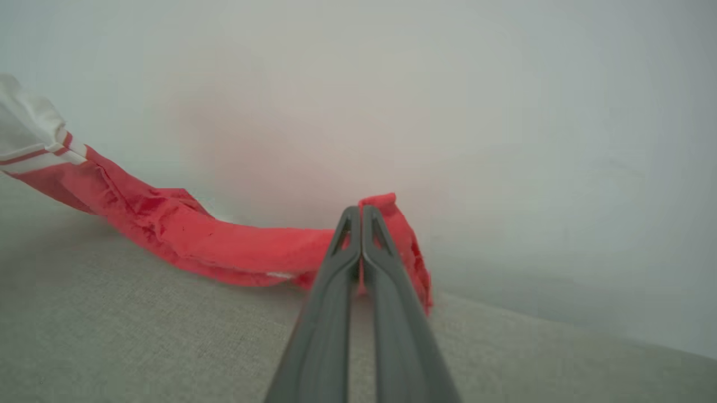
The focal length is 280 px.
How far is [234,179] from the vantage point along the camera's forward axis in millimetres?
435

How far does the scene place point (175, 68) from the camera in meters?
0.351

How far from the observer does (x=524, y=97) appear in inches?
10.12

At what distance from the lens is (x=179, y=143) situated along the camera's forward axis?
0.427 metres

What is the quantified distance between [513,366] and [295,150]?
0.324 metres

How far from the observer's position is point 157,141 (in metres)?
0.442

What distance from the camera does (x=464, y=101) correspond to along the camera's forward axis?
27.5 cm

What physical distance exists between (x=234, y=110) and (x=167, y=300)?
24.7 cm

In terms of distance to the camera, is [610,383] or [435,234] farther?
[435,234]

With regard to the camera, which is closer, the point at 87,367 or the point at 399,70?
the point at 87,367

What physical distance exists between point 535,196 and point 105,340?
415 millimetres

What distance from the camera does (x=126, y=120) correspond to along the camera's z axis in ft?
1.433

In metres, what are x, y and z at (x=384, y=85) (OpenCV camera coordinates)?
(0.029, -0.120, 0.289)

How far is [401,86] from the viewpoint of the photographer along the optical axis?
28.4 cm

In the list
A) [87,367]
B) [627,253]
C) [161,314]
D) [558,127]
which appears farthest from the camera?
[627,253]

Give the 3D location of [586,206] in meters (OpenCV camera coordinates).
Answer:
(0.256, 0.009, 0.298)

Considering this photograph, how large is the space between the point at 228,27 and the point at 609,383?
0.473m

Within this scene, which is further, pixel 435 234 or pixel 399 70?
pixel 435 234

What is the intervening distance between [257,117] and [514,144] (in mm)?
309

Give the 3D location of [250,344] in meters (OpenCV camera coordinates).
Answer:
(-0.075, 0.104, 0.191)

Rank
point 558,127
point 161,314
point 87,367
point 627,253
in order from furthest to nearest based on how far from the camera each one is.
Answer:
point 627,253 > point 558,127 > point 161,314 > point 87,367

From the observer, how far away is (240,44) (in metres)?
0.308

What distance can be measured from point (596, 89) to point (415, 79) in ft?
0.532
